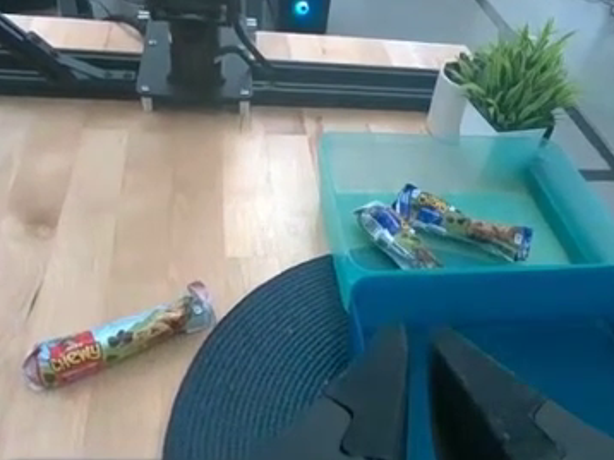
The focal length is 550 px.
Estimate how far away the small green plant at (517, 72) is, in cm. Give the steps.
Real size ≈ 10.0 cm
Opposite edges: (503, 40), (542, 128)
Size in pixels = √((542 − 503)² + (128 − 40)²) = 96 px
Distance from the camera = focal length × real size / size in pixels = 550 × 10.0 / 96 = 57.3 cm
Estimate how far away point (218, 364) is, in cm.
41.7
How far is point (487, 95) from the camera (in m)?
0.575
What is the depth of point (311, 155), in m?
0.630
